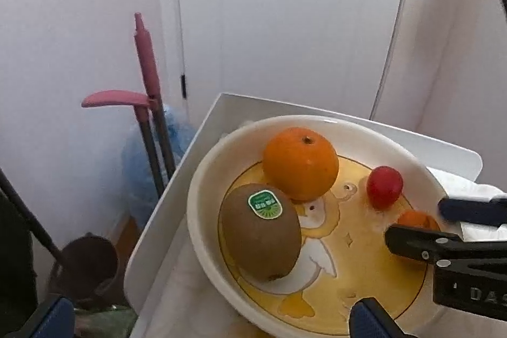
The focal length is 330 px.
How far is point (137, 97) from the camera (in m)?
0.43
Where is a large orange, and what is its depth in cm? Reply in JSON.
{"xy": [301, 161], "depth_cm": 21.8}
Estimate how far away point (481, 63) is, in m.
0.60
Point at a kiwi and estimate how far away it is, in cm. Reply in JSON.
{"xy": [259, 220], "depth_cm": 18.8}
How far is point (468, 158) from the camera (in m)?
0.24
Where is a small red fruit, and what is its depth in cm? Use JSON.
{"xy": [385, 184], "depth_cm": 22.8}
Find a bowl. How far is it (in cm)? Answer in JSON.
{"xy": [346, 264], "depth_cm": 21.0}
